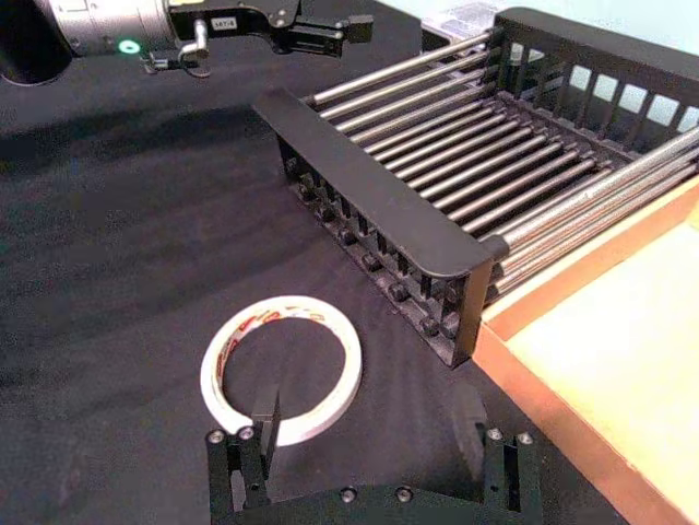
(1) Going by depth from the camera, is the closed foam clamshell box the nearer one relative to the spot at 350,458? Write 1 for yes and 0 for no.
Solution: No closed foam clamshell box visible
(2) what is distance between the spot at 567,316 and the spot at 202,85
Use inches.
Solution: 19.8 inches
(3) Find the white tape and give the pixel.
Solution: 286,308
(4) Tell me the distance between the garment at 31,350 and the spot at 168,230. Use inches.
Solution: Not in frame
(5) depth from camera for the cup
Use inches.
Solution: Not in frame
